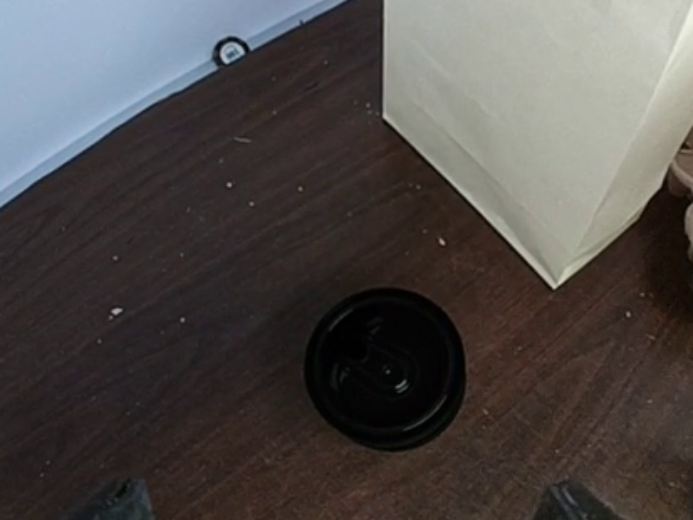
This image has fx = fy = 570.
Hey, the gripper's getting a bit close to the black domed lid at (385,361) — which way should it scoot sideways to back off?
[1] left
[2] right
1
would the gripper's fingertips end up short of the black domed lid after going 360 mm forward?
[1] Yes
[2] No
2
